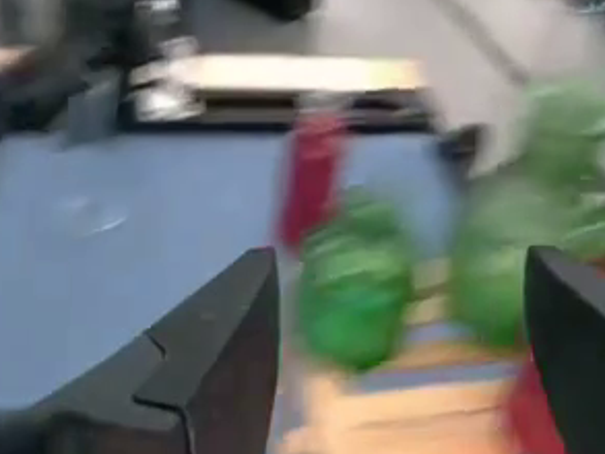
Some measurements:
Is it pixel 11,246 or pixel 337,442 that's closer to the camera?
Pixel 337,442

pixel 603,364 further than 60 millimetres from cam
Return a boolean.
True

I want the one farther from the camera, pixel 504,353 or pixel 283,213.
Pixel 283,213

Judging from the image, how far is pixel 603,364 from pixel 195,27?
Approx. 2093 millimetres

